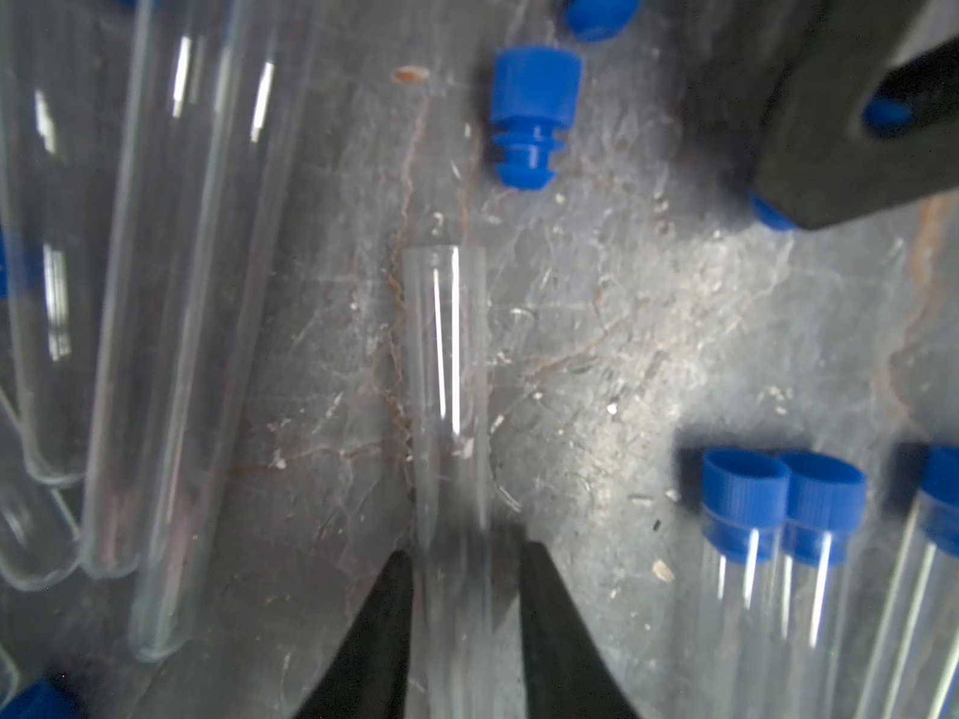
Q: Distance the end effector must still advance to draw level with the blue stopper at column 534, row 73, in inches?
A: 0.8 inches along the approach axis.
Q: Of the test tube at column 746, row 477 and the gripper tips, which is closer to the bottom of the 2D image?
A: The gripper tips are nearer the bottom of the 2D image than the test tube at column 746, row 477.
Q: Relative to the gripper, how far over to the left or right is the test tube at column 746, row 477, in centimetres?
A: Around 5.6 centimetres to the right.
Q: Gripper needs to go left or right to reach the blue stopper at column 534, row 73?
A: Right.
